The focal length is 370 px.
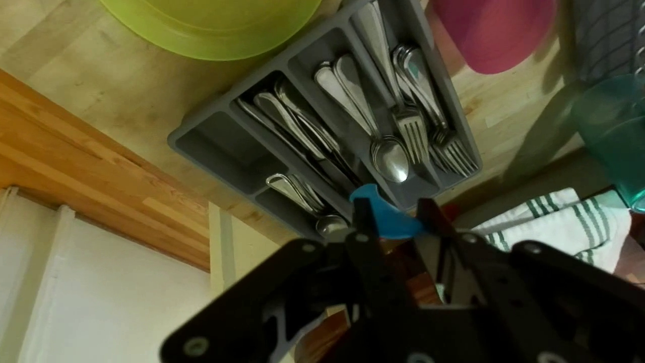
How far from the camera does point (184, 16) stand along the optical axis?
12.17 inches

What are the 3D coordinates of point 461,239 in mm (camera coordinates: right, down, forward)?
(46, 19, 125)

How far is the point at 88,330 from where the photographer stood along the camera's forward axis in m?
1.50

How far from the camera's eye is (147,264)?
1.89 meters

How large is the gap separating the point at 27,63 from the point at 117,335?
1628 mm

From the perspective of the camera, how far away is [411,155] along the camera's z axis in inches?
17.75

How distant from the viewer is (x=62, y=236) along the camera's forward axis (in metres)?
1.56

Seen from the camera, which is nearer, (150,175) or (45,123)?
(45,123)

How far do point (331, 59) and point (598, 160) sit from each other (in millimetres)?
333

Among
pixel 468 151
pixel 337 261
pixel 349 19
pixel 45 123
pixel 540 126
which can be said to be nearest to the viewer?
pixel 337 261

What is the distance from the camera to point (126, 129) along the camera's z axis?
0.38m

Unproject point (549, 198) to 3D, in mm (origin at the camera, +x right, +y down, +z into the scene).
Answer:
(278, 20, 460)

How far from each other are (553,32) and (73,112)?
506 mm

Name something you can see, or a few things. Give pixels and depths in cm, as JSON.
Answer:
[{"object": "organizer", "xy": [228, 143], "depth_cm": 41.5}, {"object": "knife", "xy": [390, 220], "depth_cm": 16.2}]

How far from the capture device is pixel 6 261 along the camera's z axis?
1.39 m

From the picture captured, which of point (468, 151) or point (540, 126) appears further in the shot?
point (540, 126)

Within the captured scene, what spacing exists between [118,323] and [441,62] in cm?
178.4

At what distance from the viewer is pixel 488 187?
613 millimetres
